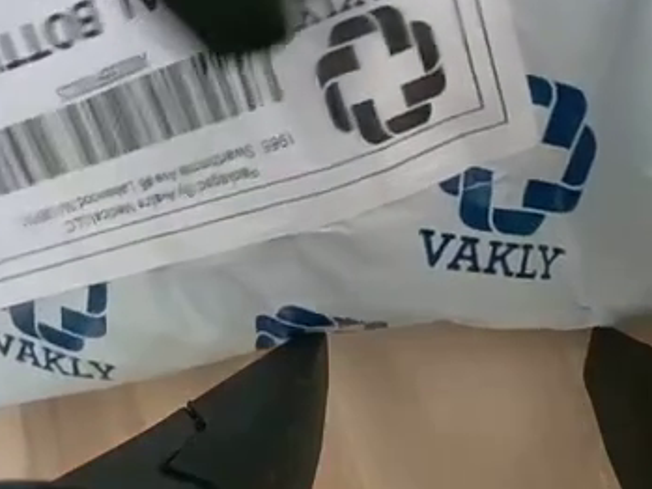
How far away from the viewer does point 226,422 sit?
0.234 feet

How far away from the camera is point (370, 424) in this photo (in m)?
0.116

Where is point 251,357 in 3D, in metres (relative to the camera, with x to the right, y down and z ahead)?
(-0.015, 0.024, 0.132)

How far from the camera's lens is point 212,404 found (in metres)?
0.077

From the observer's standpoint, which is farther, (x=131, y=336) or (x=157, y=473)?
(x=131, y=336)

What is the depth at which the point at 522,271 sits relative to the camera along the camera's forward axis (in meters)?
0.090

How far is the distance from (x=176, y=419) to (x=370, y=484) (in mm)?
52

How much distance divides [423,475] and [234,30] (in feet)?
0.263

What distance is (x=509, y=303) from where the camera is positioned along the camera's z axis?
0.094 meters

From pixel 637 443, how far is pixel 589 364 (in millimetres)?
20

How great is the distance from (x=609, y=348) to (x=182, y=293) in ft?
0.225

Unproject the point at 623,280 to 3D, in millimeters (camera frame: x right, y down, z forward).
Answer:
(45, 6, 87)

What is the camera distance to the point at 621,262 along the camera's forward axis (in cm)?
8.6

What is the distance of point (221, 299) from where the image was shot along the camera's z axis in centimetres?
9.5

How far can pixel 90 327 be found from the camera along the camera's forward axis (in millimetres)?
102

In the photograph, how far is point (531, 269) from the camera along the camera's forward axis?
0.090m

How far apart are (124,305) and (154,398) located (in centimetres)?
5.0

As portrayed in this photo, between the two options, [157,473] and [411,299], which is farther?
[411,299]

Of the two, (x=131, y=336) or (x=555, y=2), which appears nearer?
(x=555, y=2)

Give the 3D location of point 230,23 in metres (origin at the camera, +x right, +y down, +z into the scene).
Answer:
(-0.011, -0.025, 0.073)

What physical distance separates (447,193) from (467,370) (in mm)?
42
